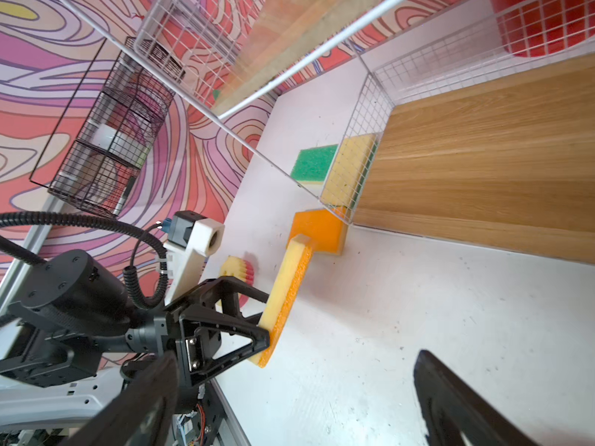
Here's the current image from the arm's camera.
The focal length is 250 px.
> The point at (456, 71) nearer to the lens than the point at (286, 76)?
No
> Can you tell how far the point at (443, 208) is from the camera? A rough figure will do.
Looks like 11 inches.
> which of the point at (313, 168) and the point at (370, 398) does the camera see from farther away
The point at (313, 168) lies farther out.
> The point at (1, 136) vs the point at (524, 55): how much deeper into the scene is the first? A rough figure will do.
About 8 inches further away.
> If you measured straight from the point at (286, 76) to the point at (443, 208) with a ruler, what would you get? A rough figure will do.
Just about 9 inches.
